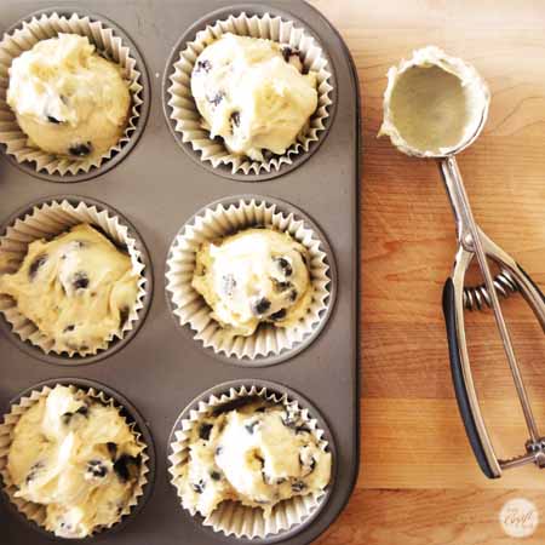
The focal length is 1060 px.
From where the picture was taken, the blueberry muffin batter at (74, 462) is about 43.3 cm away.
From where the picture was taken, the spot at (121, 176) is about 44.4 cm away.
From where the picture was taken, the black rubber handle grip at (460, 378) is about 44.4 cm away.
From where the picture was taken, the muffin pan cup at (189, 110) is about 45.6 cm away.
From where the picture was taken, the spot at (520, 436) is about 47.3 cm away.
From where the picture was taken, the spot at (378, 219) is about 47.2 cm away.
